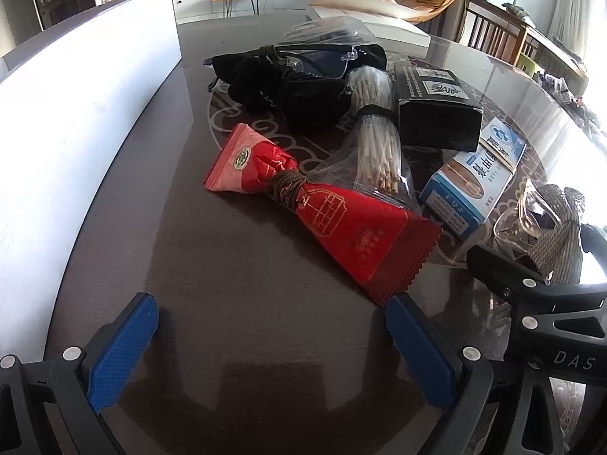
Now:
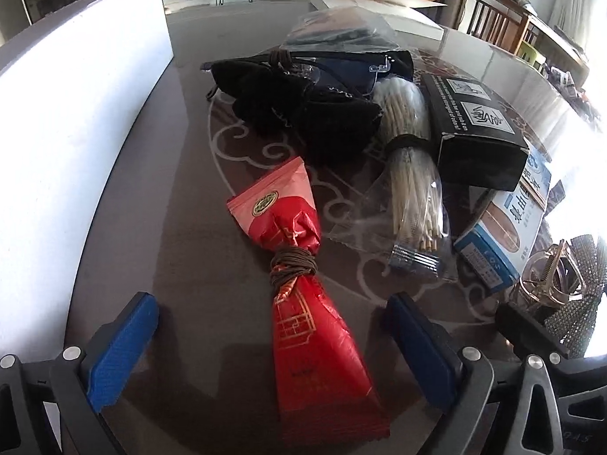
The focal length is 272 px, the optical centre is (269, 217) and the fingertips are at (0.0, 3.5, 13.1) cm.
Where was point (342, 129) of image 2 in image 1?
[312, 99]
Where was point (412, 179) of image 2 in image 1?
[372, 134]
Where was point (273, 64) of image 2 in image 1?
[261, 56]
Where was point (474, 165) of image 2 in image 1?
[432, 126]
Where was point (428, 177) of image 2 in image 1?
[386, 133]
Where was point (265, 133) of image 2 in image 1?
[254, 112]
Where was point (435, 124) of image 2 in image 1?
[397, 97]
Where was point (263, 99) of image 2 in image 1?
[253, 84]
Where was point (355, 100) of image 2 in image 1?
[325, 78]
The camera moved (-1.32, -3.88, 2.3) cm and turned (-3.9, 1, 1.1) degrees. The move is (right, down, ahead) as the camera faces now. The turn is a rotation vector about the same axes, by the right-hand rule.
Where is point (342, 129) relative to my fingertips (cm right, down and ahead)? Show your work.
Same point in image 1: (312, 99)
Lens distortion: too large to triangulate
Depth ≈ 12.1 cm
Right of the camera ≈ 3.4 cm
Down from the camera ≈ -4.2 cm
Offset = (right, down, depth) - fingertips = (3.4, -4.2, 12.1) - (0.0, 3.5, 13.1) = (3.4, -7.7, -1.0) cm
Would closing now pinch that exact spot? no
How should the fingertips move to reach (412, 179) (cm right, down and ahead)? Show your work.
Same point in image 1: (372, 134)
Lens distortion: large, but it has little effect on this depth
Corrected for the turn = (372, 134) rotated by (3.9, -1, -1.1) degrees = (367, 112)
Disparity in y = 112 - 179 = -67 px
Pixels from centre = 112 - 217 = -105 px
Depth = (focal length × move down - pixels from centre × move ahead) / disparity = (272 × (-3.88) - (-105) × 2.3) / (-67) = (-1055.36 - (-241.5)) / (-67) = -813.86 / (-67) = 12.1 cm
Right of the camera ≈ 7.1 cm
Down from the camera ≈ -1.9 cm
Offset = (right, down, depth) - fingertips = (7.1, -1.9, 12.1) - (0.0, 3.5, 13.1) = (7.1, -5.4, -1.0) cm
Would closing now pinch that exact spot? no
